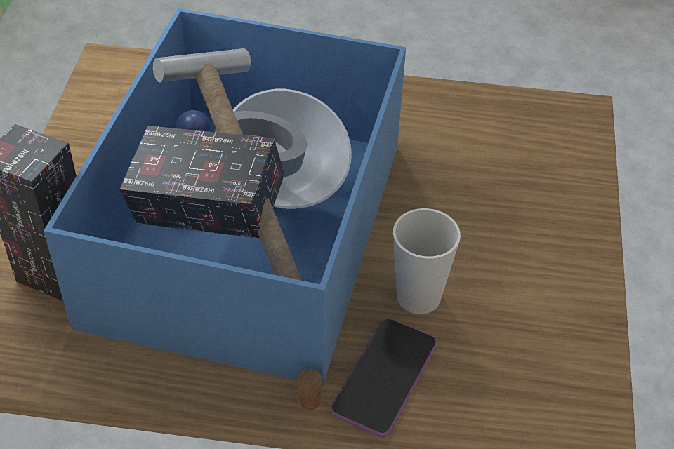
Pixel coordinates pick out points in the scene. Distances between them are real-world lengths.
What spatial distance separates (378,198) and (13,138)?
45.4cm

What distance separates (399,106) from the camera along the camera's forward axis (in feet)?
4.426

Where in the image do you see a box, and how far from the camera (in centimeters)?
(31, 202), 110.1 centimeters

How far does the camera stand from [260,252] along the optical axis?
1.278m

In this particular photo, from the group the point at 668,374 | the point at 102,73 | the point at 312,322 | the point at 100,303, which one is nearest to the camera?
the point at 312,322

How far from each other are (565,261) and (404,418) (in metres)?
0.309

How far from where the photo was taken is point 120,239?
1279 mm

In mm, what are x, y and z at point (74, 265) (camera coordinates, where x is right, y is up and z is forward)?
(-279, -44, 1103)

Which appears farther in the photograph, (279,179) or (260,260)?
(260,260)

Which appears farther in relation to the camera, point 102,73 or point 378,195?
point 102,73

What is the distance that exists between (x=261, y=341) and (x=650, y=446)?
1.347 m

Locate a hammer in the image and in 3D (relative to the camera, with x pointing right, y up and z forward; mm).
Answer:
(228, 124), at (-119, 110, 1138)

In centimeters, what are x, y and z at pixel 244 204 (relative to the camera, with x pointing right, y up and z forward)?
(-9.6, 2.1, 107.6)

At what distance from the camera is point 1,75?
9.710 ft

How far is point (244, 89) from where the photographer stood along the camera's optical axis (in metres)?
1.400

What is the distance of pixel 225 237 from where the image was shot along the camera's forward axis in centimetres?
129.4

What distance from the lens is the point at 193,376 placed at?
1157 mm

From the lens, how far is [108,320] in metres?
1.164

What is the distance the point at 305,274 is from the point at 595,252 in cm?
36.2
